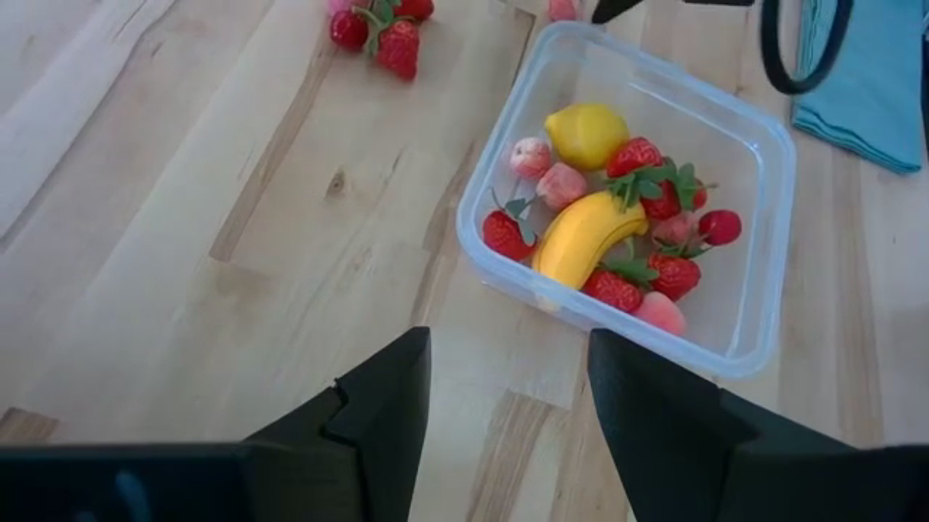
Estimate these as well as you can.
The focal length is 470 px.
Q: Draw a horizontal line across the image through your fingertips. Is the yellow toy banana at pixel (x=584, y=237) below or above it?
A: Above
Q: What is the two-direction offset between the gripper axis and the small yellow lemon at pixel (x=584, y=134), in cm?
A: 6.1 centimetres right, 3.3 centimetres up
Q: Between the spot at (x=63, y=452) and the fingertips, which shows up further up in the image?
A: The fingertips
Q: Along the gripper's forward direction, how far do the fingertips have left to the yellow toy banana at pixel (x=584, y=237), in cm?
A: 16.1 centimetres
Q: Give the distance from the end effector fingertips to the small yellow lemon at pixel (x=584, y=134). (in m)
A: 0.215 metres
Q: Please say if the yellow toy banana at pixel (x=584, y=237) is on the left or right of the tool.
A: Right
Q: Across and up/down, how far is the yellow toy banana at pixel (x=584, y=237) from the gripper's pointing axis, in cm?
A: 5.5 centimetres right, 2.1 centimetres down
